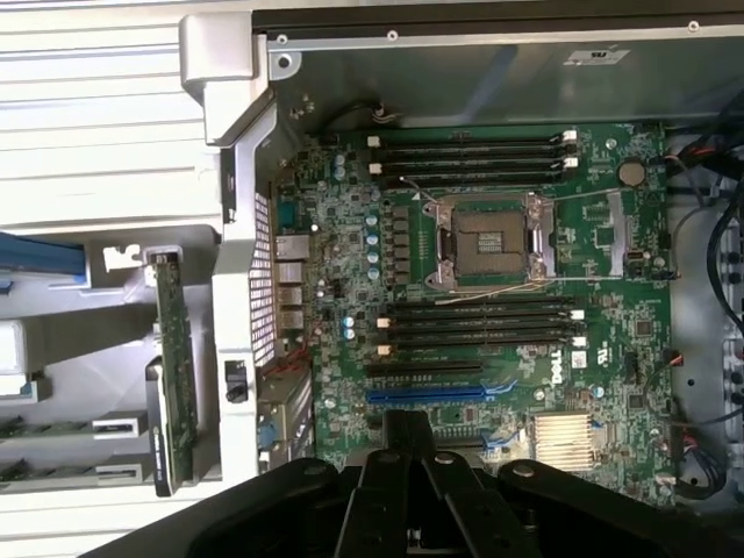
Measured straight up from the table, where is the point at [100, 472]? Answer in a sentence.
The point at [100, 472] is 0.9 in above the table.

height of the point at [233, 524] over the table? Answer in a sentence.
Measured up from the table, the point at [233, 524] is at 11.3 in.

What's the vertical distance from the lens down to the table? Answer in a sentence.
The lens's height over the table is 14.5 in.

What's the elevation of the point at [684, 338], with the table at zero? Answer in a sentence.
Measured up from the table, the point at [684, 338] is at 0.0 in.

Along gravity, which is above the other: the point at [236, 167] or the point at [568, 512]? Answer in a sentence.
Of the point at [236, 167] and the point at [568, 512], the point at [568, 512] is higher.

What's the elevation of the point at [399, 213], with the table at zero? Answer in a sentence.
Relative to the table, the height of the point at [399, 213] is 0.6 in.

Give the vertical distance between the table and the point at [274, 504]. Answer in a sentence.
Relative to the table, the height of the point at [274, 504] is 11.0 in.

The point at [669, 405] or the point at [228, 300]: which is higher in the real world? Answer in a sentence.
The one that's higher is the point at [228, 300].

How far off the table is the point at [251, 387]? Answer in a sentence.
The point at [251, 387] is 6.3 in above the table.

